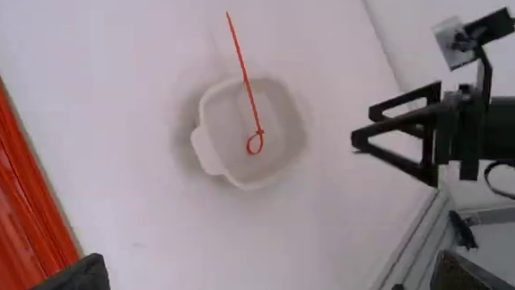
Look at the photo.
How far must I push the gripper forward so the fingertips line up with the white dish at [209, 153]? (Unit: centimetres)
29.2
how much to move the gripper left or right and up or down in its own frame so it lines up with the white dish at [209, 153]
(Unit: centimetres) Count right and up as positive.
(-7.1, -11.9)
